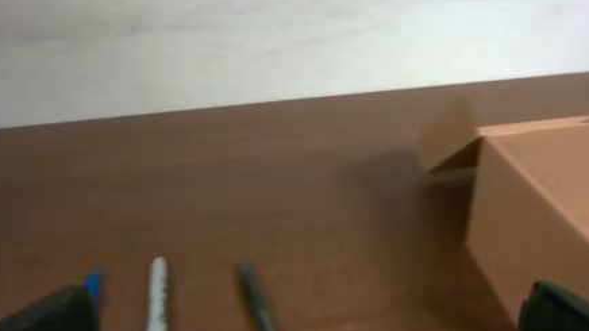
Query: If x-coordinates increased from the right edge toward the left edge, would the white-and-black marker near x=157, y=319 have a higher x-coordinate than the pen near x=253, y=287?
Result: yes
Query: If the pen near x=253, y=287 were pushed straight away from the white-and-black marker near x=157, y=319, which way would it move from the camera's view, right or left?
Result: right
